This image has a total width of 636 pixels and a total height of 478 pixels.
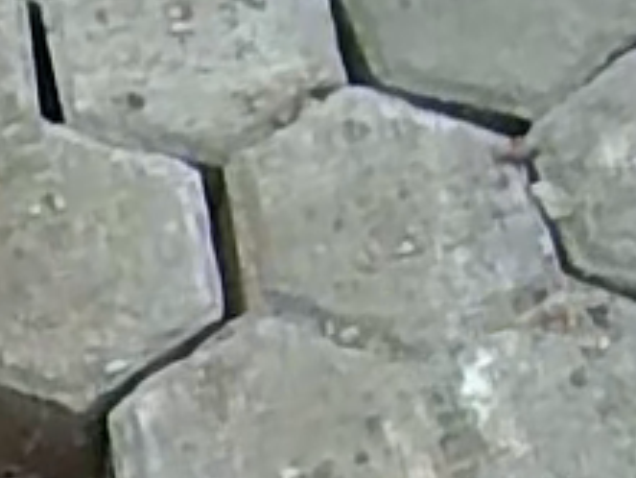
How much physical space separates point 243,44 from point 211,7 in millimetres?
20

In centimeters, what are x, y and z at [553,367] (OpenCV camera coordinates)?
(7.0, 3.8, 51.4)

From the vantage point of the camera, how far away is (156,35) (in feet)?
1.895

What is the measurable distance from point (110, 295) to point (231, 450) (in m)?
0.065

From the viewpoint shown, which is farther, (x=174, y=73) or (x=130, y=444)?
(x=174, y=73)

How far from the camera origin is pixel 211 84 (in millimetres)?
570

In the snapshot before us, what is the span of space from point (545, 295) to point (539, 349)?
20mm

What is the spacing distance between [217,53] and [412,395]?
0.145 metres

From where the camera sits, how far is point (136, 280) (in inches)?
20.33

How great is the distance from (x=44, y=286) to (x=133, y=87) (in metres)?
0.085

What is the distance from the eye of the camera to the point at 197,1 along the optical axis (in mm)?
588

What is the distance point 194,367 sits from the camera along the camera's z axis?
50.1cm

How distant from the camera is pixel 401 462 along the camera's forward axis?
49.0 cm

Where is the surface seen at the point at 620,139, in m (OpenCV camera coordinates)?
(0.097, -0.032, 0.560)

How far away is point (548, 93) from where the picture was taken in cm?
57.4

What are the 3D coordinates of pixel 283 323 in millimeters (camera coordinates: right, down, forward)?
(-10, 26, 512)

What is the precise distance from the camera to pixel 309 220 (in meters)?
0.533

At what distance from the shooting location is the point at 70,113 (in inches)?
22.13

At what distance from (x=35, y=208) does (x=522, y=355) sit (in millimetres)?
157
